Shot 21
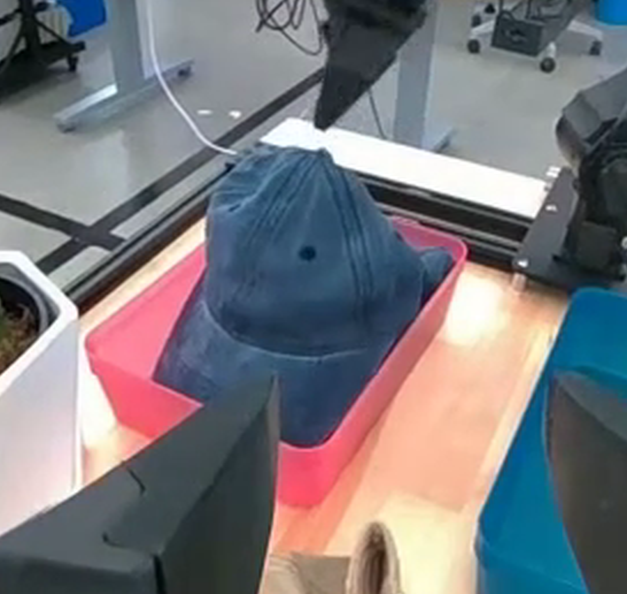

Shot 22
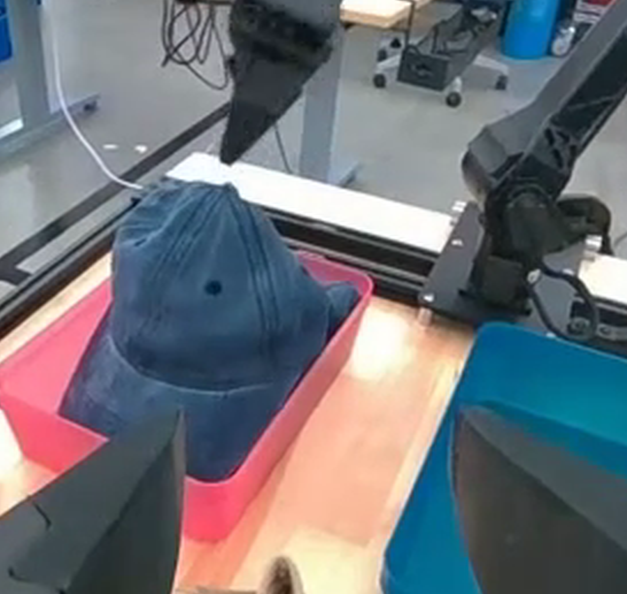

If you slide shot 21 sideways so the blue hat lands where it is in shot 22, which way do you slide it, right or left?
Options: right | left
left
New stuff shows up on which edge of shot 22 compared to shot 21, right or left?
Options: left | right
right
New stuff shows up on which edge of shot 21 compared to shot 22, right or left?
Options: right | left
left
